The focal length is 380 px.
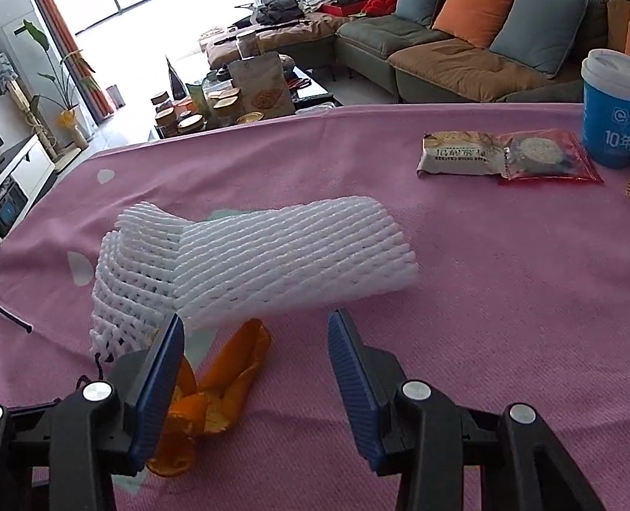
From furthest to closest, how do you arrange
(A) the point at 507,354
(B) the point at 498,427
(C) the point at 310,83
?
(C) the point at 310,83
(A) the point at 507,354
(B) the point at 498,427

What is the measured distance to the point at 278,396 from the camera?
0.496ft

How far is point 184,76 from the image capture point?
3.304m

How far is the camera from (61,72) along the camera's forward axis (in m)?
2.430

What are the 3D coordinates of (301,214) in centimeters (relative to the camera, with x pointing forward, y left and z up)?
(19.2, 0.7, 2.1)

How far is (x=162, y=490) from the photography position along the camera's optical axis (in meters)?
0.126

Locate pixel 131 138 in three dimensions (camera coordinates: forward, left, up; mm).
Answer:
(2522, 1387, 897)

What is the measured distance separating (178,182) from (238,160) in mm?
54

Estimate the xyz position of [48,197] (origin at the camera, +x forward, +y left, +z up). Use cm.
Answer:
(35.5, 31.0, 6.5)

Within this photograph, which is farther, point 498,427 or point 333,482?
point 333,482

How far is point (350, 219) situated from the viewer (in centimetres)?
18.7

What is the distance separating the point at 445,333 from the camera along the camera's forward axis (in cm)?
15.8

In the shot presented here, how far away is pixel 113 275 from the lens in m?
0.203

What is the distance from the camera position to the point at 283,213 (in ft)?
0.636

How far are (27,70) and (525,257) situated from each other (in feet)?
11.495

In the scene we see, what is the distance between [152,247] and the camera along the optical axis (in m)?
0.211

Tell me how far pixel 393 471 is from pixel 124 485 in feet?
0.413

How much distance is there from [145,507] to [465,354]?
15.1cm

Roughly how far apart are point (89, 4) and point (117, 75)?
116.0cm

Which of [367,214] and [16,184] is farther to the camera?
[16,184]

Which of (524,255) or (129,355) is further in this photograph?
(524,255)

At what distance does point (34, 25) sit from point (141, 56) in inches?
73.79

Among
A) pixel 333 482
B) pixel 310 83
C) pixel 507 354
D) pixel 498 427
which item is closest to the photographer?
pixel 498 427
